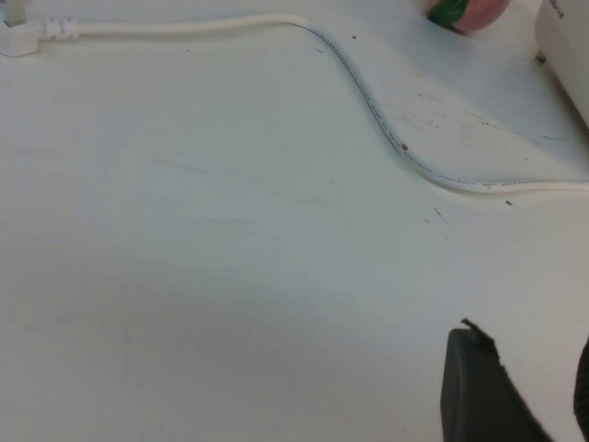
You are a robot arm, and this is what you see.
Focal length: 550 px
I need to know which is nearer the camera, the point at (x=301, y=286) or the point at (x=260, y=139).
the point at (x=301, y=286)

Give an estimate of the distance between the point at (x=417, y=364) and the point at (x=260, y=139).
around 13.6 cm

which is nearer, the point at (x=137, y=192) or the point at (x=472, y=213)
the point at (x=137, y=192)

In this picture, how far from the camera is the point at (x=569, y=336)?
around 28.0 cm

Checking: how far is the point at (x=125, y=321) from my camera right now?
around 19.5 cm

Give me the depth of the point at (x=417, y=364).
around 23.1 cm

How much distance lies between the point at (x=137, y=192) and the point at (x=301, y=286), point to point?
around 7.9 cm

